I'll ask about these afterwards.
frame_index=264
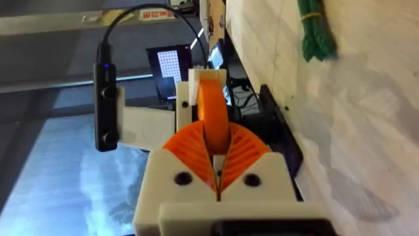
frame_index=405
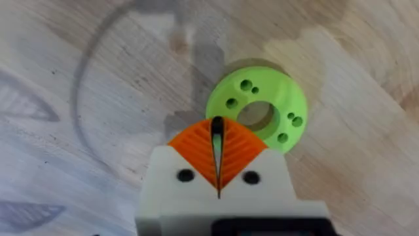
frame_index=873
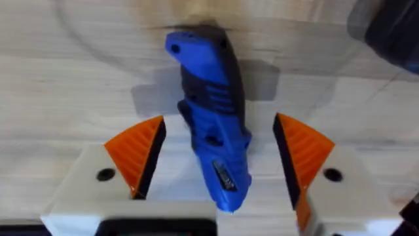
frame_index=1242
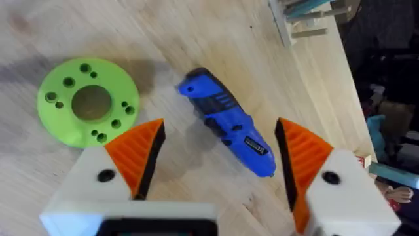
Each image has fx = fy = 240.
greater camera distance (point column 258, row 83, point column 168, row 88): point column 258, row 83
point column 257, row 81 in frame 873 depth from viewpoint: 0.23 metres
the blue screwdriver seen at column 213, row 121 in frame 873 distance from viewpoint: 0.20 metres
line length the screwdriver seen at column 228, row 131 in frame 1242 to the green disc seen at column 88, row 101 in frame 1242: 0.16 metres
